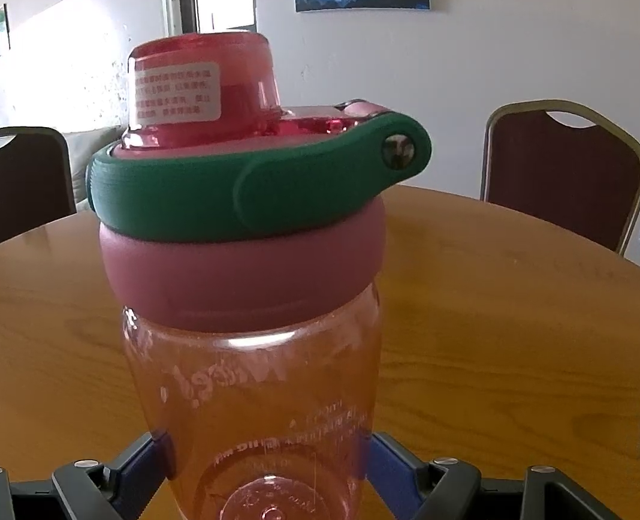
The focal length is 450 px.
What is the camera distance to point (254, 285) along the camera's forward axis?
8.5cm

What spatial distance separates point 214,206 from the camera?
0.256 feet

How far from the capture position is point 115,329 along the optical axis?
33.1cm

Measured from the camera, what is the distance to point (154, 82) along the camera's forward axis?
0.078 meters

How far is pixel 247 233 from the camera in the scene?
8.1 centimetres

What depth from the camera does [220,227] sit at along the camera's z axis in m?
0.079

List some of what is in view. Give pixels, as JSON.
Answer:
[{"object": "pink bottle", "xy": [259, 426]}]

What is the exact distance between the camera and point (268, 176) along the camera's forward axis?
0.254 feet
